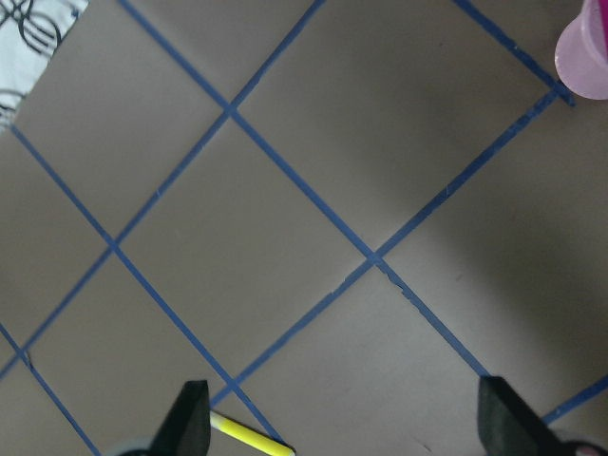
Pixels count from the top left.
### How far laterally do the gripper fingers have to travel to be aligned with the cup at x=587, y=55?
Right by 21.5 centimetres.

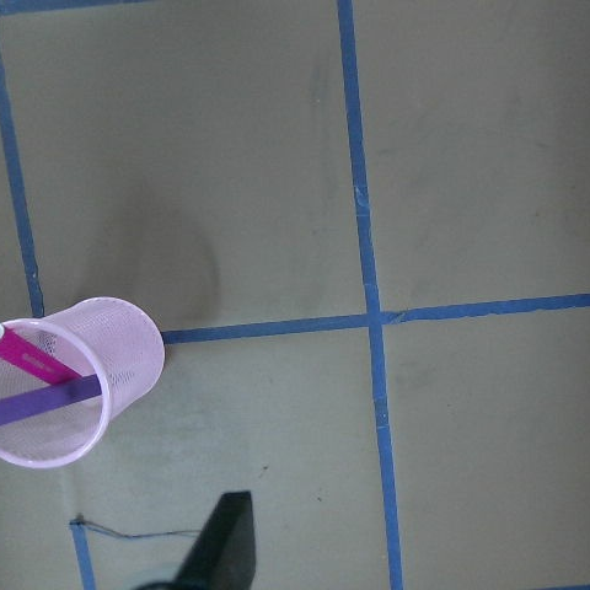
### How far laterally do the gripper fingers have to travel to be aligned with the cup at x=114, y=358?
Left by 17.8 centimetres.

